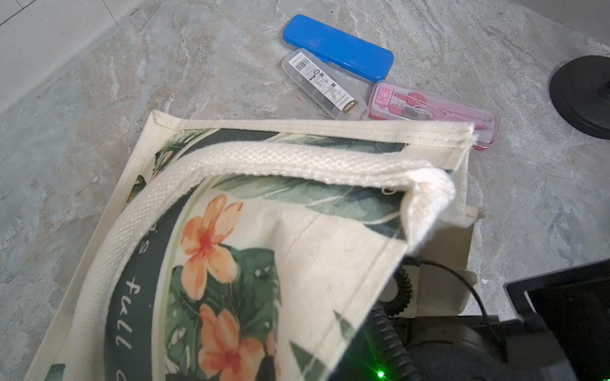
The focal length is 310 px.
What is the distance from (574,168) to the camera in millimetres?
395

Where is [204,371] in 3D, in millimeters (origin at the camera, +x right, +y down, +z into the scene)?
(-35, 59, 105)

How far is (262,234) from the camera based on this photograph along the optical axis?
0.110 meters

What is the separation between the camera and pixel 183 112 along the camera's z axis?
0.404m

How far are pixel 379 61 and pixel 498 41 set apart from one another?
184 mm

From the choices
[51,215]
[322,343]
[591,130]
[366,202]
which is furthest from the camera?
[591,130]

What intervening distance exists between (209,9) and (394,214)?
19.57 inches

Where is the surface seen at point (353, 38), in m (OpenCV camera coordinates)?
(0.067, -0.201, 0.438)

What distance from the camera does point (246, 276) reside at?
107 millimetres

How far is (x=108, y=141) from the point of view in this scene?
0.387 metres

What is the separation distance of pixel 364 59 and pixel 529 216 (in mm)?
270

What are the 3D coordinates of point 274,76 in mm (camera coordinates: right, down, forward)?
(-45, -149, 428)

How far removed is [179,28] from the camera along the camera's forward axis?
1.494ft

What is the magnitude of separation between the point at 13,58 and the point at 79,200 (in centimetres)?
22.0

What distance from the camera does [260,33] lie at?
1.492 ft

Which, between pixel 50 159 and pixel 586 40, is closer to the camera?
pixel 50 159

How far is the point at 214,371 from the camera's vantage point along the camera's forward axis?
10.3 cm

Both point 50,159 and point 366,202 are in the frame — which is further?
point 50,159

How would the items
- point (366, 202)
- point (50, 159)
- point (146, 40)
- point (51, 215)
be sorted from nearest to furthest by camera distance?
1. point (366, 202)
2. point (51, 215)
3. point (50, 159)
4. point (146, 40)

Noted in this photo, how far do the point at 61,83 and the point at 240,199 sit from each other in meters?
0.460

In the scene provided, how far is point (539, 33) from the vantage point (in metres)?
0.466

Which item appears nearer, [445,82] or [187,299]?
[187,299]

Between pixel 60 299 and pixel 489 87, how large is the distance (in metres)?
0.582
